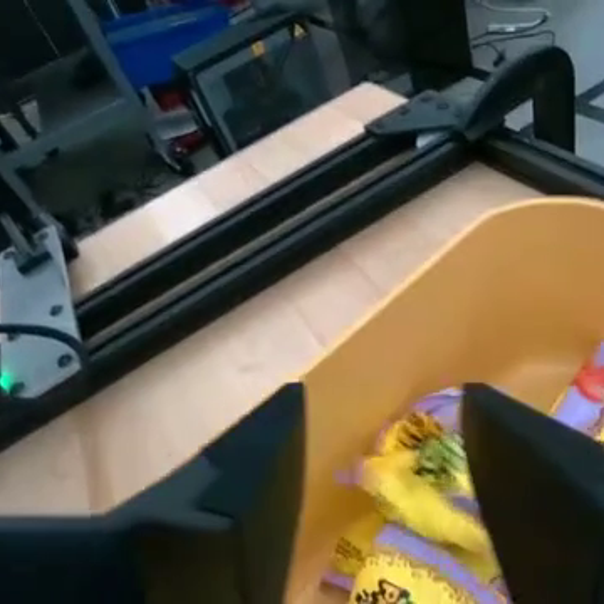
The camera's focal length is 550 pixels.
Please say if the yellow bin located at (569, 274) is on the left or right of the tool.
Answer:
right
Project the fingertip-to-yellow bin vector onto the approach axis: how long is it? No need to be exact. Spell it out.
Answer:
one hundred five millimetres
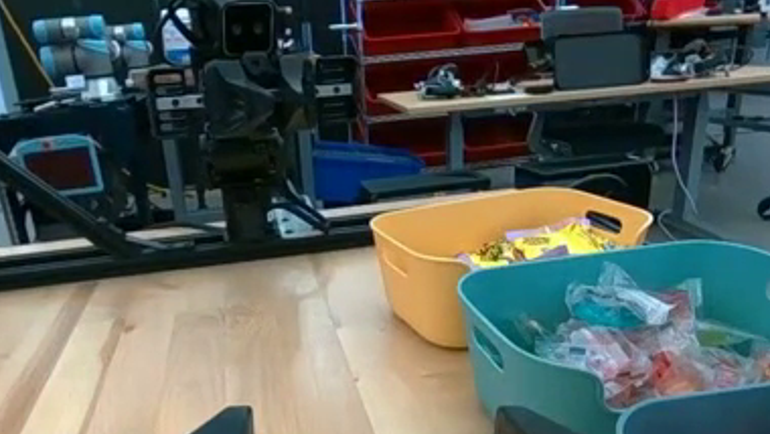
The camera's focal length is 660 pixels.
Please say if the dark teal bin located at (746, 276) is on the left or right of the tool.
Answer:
right
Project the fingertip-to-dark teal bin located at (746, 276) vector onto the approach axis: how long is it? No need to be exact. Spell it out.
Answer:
three hundred twelve millimetres
